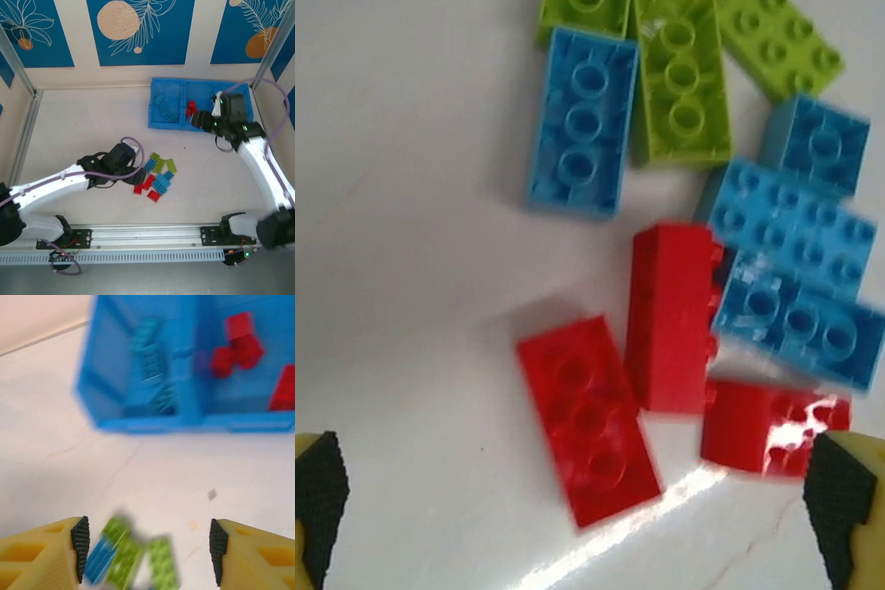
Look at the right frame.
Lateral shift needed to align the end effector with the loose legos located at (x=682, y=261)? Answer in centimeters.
right by 3.7
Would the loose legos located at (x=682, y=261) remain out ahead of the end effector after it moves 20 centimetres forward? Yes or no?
no
